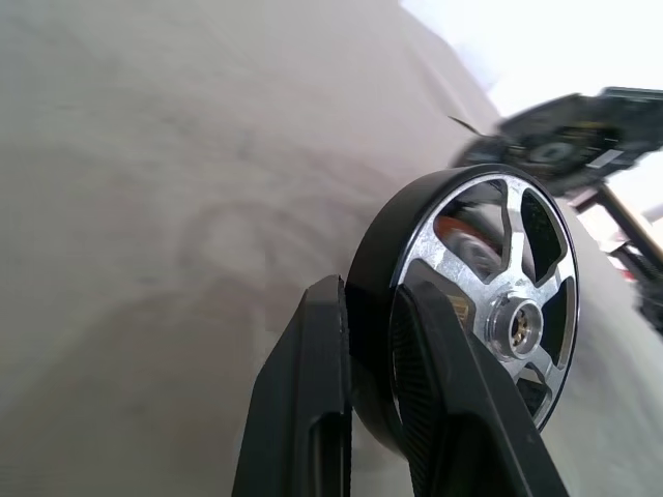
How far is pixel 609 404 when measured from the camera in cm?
27.3

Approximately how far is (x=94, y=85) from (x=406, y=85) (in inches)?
11.96

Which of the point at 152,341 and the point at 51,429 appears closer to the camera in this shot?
the point at 51,429

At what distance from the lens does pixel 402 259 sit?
8.8 centimetres

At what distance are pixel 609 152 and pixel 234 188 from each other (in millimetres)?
153

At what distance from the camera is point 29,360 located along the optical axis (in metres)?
0.081

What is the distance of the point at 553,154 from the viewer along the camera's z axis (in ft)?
0.570

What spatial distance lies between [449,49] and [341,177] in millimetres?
648

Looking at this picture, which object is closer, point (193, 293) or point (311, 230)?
point (193, 293)

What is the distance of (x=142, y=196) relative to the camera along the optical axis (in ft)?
0.402

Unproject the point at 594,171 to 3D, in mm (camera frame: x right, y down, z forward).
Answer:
(115, -34, 178)

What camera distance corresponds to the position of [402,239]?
0.294ft

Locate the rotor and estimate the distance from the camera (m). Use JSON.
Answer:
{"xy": [487, 301], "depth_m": 0.106}

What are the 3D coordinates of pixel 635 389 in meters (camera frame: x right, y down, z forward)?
(0.245, 0.115, 0.326)

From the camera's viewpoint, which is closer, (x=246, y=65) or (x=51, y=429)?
(x=51, y=429)

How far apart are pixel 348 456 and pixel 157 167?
108mm

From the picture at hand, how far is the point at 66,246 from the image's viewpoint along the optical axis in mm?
99

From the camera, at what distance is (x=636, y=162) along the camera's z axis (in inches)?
6.77
